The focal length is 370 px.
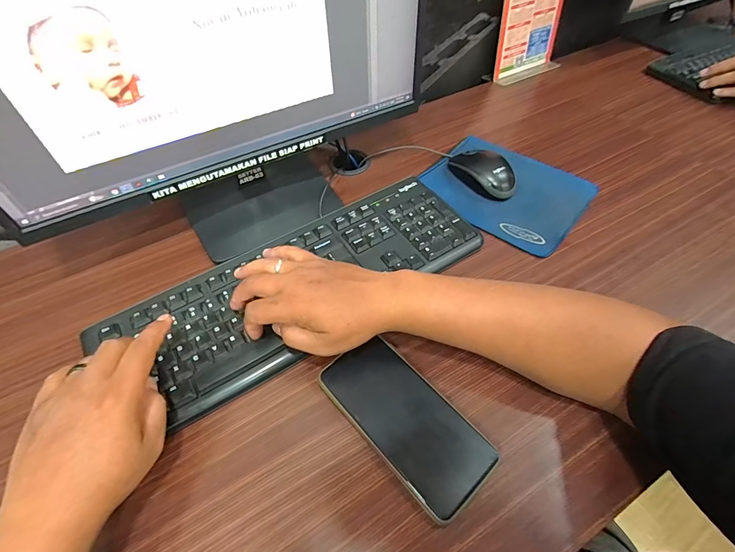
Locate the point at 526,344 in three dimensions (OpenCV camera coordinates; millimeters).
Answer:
(136, 58, 319)

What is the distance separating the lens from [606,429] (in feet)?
1.102

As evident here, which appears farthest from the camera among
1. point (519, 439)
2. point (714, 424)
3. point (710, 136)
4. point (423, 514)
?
point (710, 136)

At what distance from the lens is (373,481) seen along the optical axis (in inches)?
12.46

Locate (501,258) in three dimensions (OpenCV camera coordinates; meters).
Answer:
(0.173, -0.023, 0.484)

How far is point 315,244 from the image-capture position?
0.455 meters

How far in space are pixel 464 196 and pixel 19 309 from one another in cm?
56.0

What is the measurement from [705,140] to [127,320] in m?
1.024

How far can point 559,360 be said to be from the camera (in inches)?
12.28

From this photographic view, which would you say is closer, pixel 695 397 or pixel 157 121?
pixel 695 397

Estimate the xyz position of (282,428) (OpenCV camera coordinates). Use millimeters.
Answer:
(-78, 141, 345)

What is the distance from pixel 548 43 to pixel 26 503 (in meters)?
0.973

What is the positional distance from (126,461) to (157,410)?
46mm

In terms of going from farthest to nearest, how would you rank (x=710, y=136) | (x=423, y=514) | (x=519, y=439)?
(x=710, y=136) → (x=519, y=439) → (x=423, y=514)

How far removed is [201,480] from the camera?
32.0 cm

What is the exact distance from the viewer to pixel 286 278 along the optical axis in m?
0.349

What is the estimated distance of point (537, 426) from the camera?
33.8 cm

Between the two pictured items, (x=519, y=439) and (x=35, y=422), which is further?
(x=519, y=439)

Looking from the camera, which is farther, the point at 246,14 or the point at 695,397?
the point at 246,14

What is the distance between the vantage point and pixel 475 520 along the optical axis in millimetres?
297

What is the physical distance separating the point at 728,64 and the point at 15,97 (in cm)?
101.0

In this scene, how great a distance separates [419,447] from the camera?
0.325 m

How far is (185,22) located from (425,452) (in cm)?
43.7
